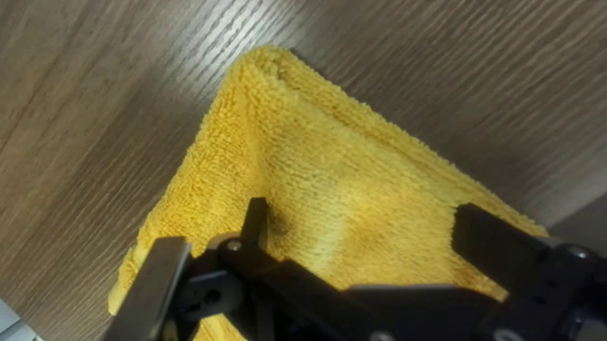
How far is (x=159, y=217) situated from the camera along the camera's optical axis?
0.607 ft

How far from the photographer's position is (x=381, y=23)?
14.6 cm

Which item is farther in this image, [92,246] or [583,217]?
[92,246]

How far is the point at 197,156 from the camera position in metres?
0.171

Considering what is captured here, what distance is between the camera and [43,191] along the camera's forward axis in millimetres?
219

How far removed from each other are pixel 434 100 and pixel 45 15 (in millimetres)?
202

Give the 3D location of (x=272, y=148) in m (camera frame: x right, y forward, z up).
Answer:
(-0.013, 0.155, 0.010)

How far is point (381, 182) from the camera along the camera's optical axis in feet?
0.495

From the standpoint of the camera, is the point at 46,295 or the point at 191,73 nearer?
the point at 191,73

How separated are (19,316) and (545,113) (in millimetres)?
356

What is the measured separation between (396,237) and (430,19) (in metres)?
0.093

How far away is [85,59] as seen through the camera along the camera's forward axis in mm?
186

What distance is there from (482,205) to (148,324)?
134 millimetres

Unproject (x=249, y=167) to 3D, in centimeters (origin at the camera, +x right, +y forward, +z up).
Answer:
(-2.5, 16.4, 0.2)

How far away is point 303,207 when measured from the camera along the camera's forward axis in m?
0.156

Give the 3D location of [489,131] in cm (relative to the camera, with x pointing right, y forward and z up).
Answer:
(7.8, 14.6, 1.7)

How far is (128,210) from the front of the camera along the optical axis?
208 millimetres

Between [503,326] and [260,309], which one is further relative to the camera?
[260,309]

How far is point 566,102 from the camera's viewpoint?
0.136 meters

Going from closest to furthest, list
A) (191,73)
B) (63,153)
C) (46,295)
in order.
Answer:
(191,73) → (63,153) → (46,295)

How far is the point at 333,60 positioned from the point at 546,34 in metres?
0.082

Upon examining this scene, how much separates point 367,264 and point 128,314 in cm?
10.8

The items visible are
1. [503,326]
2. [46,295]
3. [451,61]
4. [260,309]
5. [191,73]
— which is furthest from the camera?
[46,295]
